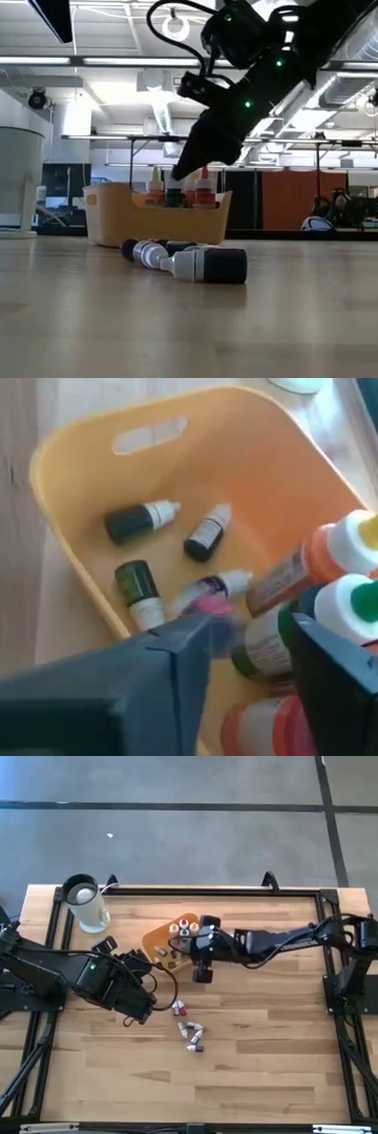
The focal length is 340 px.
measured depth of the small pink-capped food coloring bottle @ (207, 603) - 0.196 m
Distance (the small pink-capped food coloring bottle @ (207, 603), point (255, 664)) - 0.043 m
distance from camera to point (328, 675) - 0.071 m
